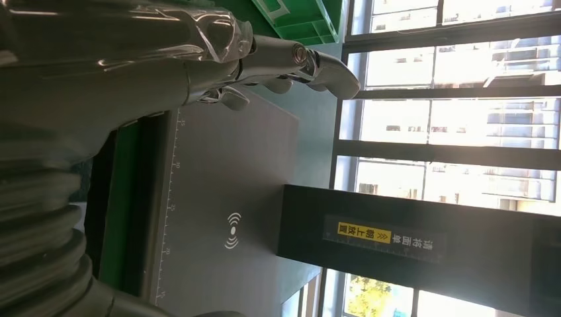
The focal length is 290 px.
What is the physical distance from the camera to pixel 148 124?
10.27 inches
